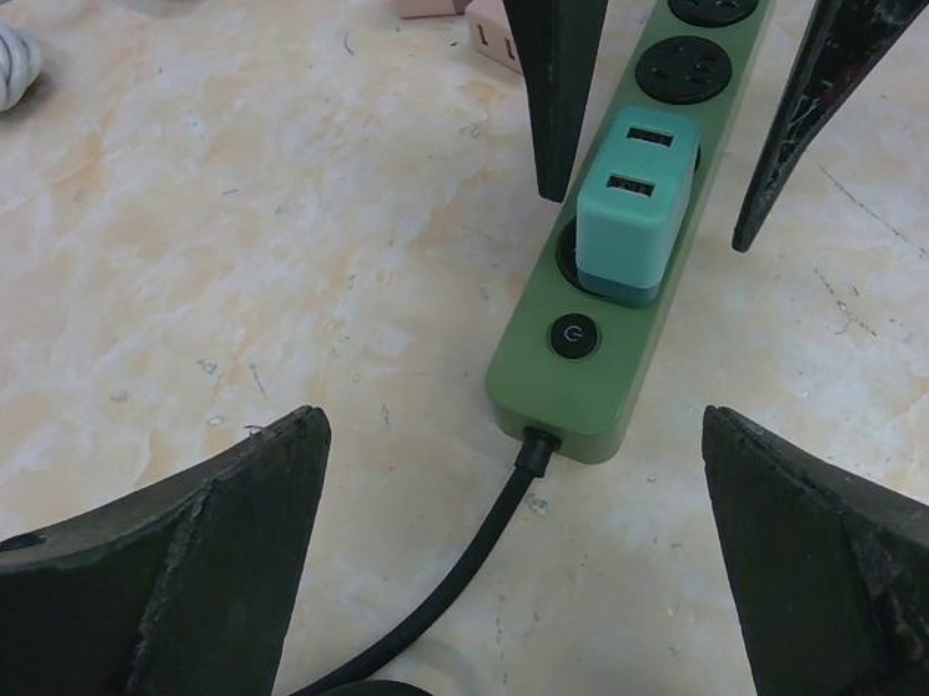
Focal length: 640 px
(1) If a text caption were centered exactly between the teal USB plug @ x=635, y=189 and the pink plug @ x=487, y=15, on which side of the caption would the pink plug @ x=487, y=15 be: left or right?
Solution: Left
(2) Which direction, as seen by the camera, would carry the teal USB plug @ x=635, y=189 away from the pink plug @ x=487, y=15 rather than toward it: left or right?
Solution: Right
